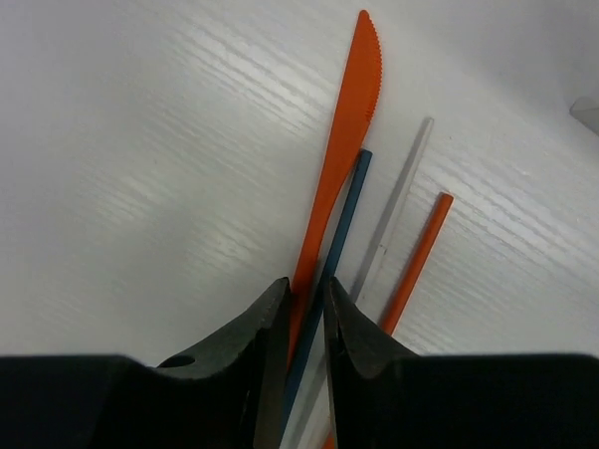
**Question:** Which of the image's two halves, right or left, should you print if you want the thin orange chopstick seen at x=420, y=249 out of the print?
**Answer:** Left

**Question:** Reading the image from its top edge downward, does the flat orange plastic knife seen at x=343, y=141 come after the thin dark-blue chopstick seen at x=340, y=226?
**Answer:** No

